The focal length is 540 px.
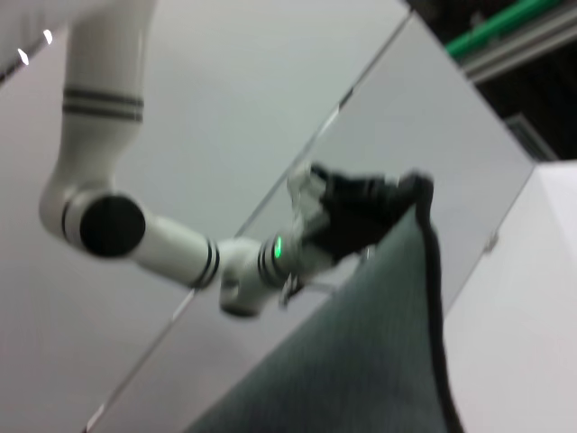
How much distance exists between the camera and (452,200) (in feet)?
3.355

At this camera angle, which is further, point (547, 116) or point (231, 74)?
point (547, 116)

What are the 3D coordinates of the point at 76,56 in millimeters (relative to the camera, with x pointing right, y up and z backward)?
(-181, 134, -457)

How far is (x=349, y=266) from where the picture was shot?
2.989ft

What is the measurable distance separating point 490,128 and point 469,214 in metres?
0.179

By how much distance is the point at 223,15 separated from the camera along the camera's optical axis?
84.3 cm

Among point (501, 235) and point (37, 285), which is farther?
point (501, 235)

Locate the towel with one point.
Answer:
(361, 362)

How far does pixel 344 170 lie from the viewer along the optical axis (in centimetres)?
92.4

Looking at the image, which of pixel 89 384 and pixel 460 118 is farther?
pixel 460 118

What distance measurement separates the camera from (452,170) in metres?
1.026

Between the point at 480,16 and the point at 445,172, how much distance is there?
1764mm

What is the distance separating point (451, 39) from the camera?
8.666 feet

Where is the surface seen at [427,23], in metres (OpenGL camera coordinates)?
(0.651, 0.954, -2.690)

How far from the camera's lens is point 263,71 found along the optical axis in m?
0.867

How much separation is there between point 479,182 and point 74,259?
73.4 cm

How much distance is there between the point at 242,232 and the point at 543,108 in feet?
8.476

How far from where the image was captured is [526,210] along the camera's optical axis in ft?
3.516
